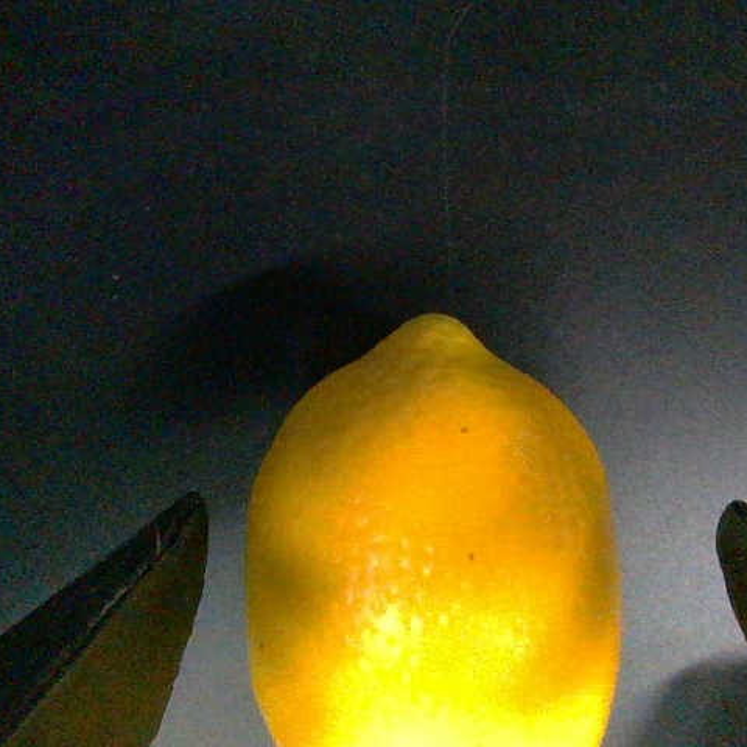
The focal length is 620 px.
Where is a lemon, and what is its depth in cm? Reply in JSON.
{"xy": [436, 547], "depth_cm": 8.0}
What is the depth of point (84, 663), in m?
0.07
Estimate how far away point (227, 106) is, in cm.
14.1
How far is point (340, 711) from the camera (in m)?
0.08
